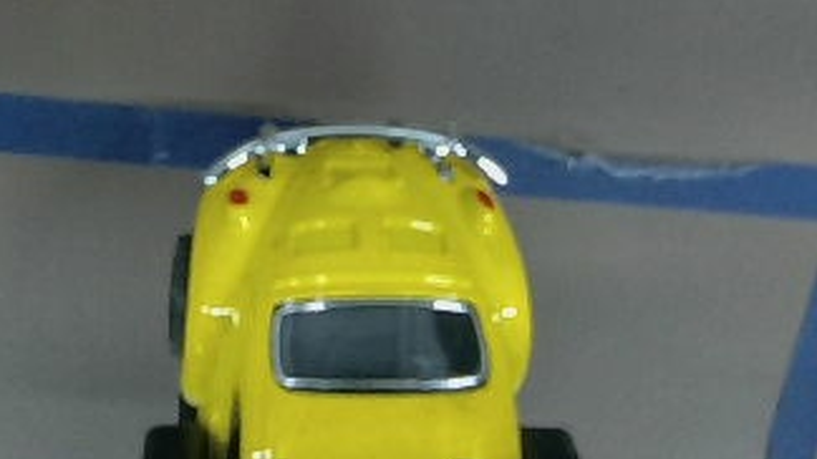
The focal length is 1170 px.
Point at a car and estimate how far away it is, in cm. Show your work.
Position in the image: (346, 278)
Endpoints: (182, 403), (515, 403)
Span in the image = 515 − 182 = 333 px
Actual span ≈ 4.4 cm
Distance = focal length × actual span ÷ span in the image = 1170 × 4.4 ÷ 333 = 15.5 cm
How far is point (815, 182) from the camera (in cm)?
19.6
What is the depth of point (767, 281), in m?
0.20
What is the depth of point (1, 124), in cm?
18.5
